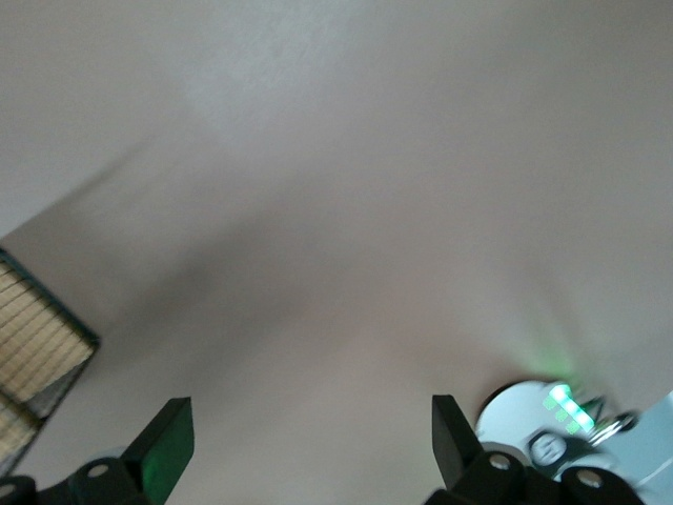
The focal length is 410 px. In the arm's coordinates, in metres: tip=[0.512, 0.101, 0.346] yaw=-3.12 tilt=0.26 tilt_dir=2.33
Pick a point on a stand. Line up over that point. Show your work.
Stand: pixel (33, 352)
Going straight down, the gripper lands at: (275, 217)
Error right in the picture: about -0.264 m
Error up in the picture: about -0.116 m
Picture right, in the arm's axes = (cos(yaw), sin(yaw)) = (cos(-3.12), sin(-3.12)) = (-1.000, -0.022)
Picture up, in the arm's axes = (-sin(yaw), cos(yaw)) = (0.022, -1.000)
Move = error right * picture right + error up * picture up = -0.264 * (-1.000, -0.022) + (-0.116) * (0.022, -1.000) = (0.261, 0.122) m
Goal = tip + move = (0.512, 0.101) + (0.261, 0.122) = (0.773, 0.223) m
Length of the move = sqrt(0.261^2 + 0.122^2) = 0.288 m
Lined up before the move (within 0.02 m)? 0.288 >= 0.02, so no
